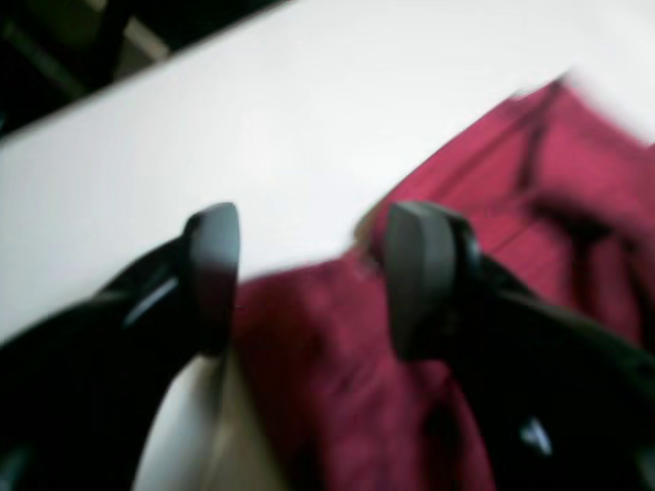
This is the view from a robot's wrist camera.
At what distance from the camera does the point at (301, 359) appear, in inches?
approx. 5.7 in
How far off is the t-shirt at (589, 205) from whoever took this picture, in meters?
approx. 0.217 m
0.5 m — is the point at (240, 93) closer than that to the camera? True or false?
true
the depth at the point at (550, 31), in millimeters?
approx. 307 mm
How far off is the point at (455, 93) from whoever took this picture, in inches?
approx. 9.6 in
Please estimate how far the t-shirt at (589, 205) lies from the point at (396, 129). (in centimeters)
approx. 12.0 cm
